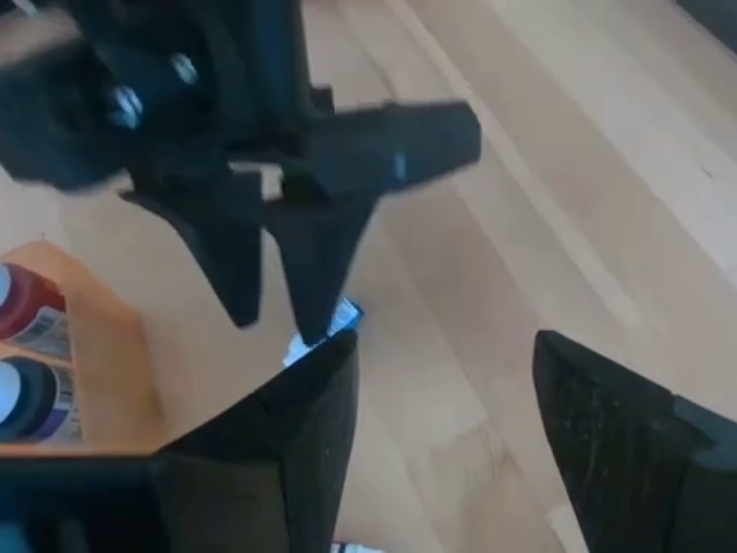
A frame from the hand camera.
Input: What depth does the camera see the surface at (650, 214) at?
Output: 0.261 m
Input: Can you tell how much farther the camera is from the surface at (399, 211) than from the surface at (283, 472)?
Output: 0.237 m
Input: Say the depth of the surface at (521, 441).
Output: 0.232 m
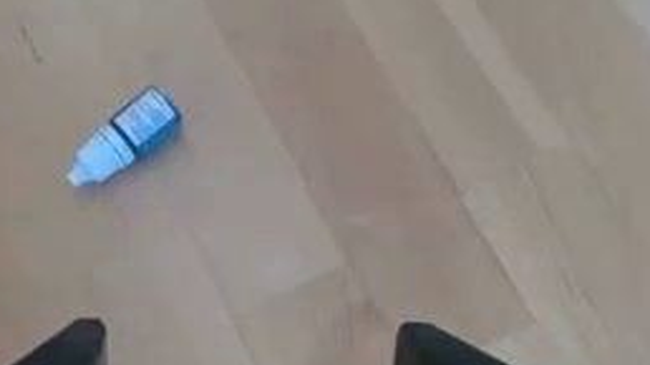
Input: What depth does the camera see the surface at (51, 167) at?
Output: 0.310 m
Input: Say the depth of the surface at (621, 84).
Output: 0.334 m
